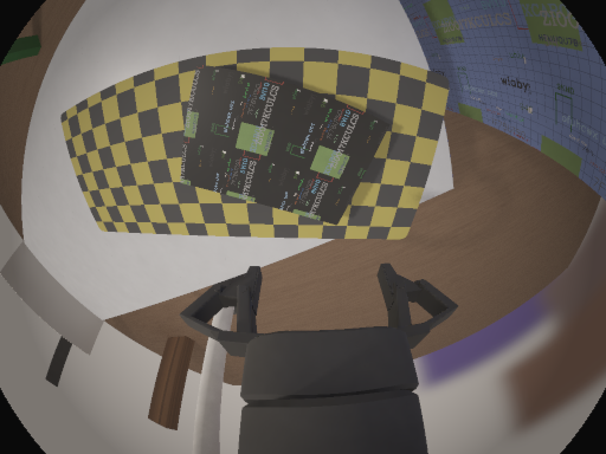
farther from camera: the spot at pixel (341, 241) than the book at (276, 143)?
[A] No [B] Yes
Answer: B
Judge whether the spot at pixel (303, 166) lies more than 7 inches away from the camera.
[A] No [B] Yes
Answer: B
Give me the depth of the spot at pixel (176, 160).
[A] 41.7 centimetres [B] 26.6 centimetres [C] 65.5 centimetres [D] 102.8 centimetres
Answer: B
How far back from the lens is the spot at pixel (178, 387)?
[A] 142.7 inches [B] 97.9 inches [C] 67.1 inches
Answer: C
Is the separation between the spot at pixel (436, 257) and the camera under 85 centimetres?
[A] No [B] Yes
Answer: A
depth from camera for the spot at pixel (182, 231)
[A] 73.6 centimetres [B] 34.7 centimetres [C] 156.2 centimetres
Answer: B
